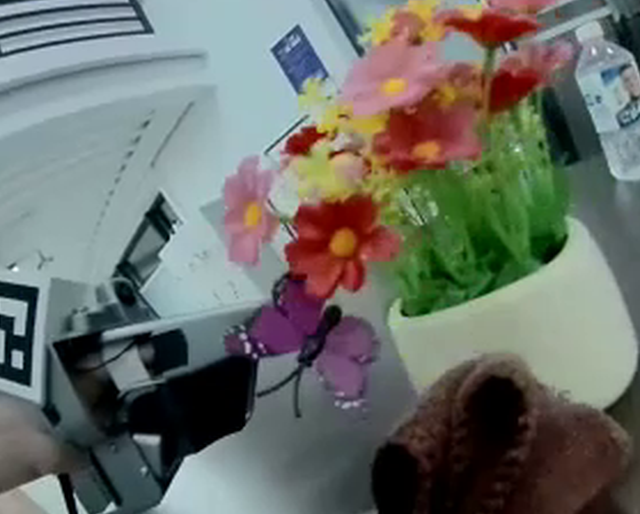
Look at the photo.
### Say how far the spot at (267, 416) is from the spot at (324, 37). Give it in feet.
8.4 ft

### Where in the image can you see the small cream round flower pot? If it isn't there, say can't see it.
(521, 338)

